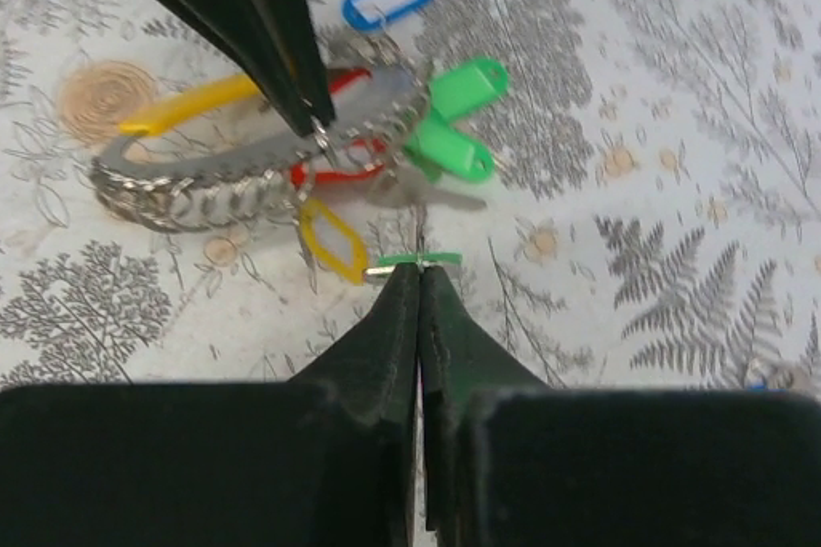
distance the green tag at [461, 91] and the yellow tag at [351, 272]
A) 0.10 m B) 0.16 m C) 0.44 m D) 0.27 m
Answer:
A
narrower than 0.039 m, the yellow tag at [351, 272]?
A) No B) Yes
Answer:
B
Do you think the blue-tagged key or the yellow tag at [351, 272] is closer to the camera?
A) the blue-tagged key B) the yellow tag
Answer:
B
